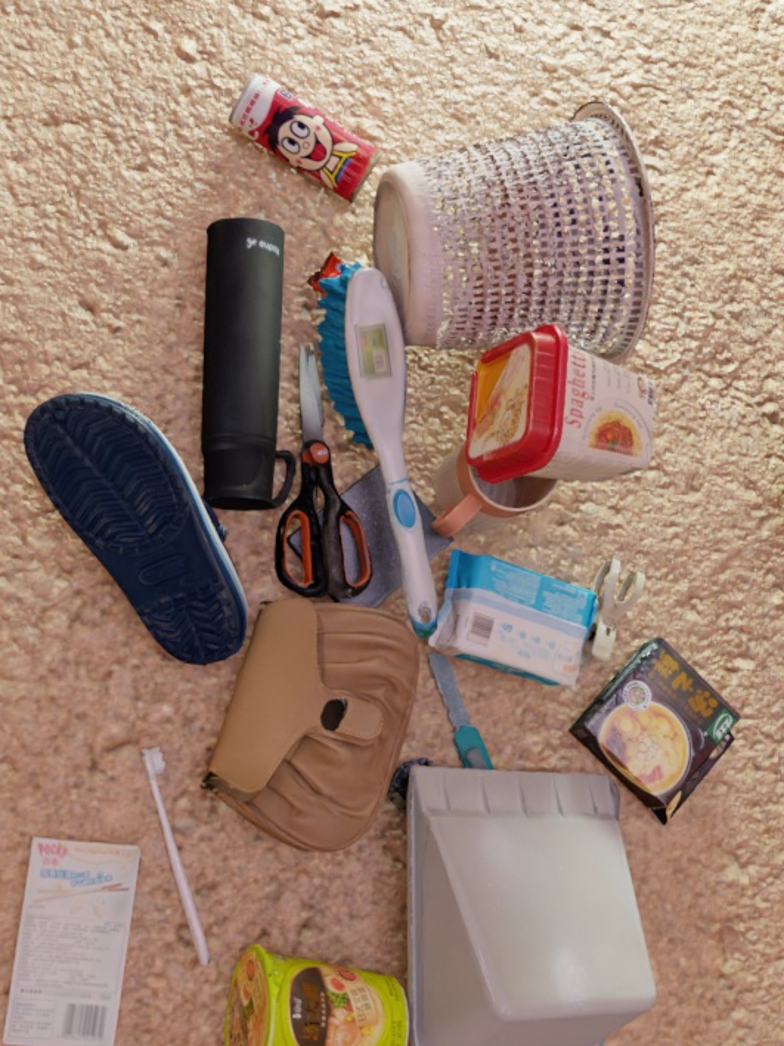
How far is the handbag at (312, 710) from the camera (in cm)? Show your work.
Edge pixels: (358, 606), (282, 842)
Real span parallel to the image plane ≈ 20.2 cm
Span in pixels = √((358 - 282)² + (842 - 606)²) = 248 px
Focal length ≈ 1350 px
Distance from the camera = focal length × real span / span in pixels = 1350 × 20.2 / 248 = 110.0 cm
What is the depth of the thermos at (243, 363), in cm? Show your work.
Edge pixels: (241, 217), (245, 511)
Real span parallel to the image plane ≈ 25.3 cm
Span in pixels = √((245 - 241)² + (511 - 217)²) = 294 px
Distance from the camera = focal length × real span / span in pixels = 1350 × 25.3 / 294 = 116.2 cm
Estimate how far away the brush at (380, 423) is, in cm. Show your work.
Edge pixels: (368, 266), (416, 630)
Real span parallel to the image plane ≈ 30.9 cm
Span in pixels = √((416 - 368)² + (630 - 266)²) = 367 px
Distance from the camera = focal length × real span / span in pixels = 1350 × 30.9 / 367 = 113.7 cm
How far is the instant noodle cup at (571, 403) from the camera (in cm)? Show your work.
Edge pixels: (469, 403), (654, 403)
Real span parallel to the image plane ≈ 14.9 cm
Span in pixels = 654 - 469 = 185 px
Distance from the camera = focal length × real span / span in pixels = 1350 × 14.9 / 185 = 108.7 cm
